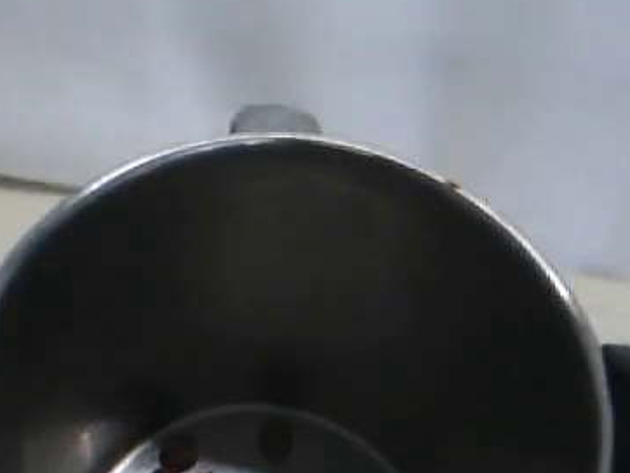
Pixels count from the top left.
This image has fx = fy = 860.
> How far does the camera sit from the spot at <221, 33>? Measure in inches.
17.3 inches
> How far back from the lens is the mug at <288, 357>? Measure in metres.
0.136 metres
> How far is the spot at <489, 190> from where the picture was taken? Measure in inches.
18.9 inches
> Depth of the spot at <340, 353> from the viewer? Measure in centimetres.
13.3 centimetres
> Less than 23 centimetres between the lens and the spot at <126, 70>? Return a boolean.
false
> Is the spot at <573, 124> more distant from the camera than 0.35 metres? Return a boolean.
true
